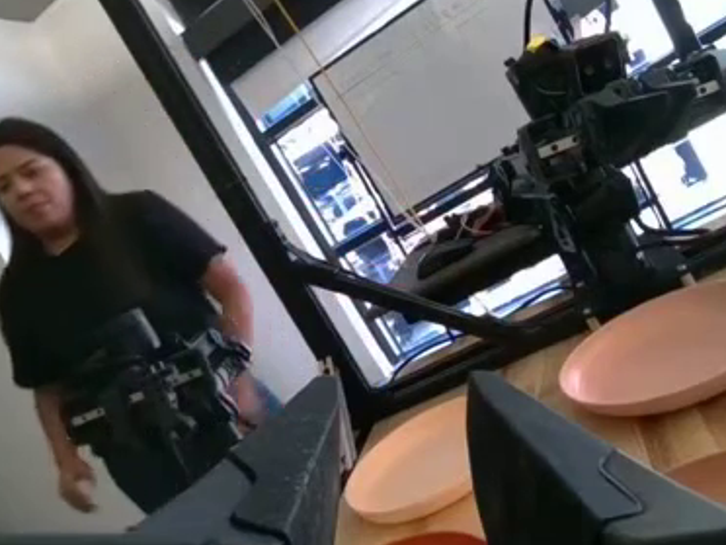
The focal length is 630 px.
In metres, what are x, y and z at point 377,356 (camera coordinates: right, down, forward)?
(0.020, 0.120, 0.900)

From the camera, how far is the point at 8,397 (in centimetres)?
283.7

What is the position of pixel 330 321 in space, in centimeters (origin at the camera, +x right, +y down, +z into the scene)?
(-4.3, 6.4, 82.0)

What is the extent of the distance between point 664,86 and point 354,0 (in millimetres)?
3261

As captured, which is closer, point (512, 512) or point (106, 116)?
point (512, 512)

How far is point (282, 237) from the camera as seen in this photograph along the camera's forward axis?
31.78 inches

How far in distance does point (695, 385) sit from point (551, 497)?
1.537 ft

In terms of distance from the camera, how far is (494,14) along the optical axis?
3200mm

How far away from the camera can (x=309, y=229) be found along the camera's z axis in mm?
3926

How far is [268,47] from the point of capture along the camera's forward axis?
3759mm

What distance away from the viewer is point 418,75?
133.07 inches

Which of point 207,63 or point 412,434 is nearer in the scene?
point 412,434

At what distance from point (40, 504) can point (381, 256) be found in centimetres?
223.1

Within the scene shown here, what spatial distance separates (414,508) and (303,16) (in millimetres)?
3475

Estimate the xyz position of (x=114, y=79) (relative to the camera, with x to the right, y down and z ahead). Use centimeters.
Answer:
(-136.1, -105.3, 343.0)

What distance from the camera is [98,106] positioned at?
3472 millimetres

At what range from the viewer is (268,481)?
2.61 inches

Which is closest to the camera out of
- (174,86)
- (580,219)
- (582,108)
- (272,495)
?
(272,495)

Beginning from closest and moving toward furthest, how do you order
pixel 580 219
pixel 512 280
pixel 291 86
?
pixel 580 219, pixel 512 280, pixel 291 86

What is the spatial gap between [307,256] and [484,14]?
110.03 inches

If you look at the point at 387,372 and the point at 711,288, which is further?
the point at 387,372

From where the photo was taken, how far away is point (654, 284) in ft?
2.292

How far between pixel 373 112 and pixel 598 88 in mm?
2987
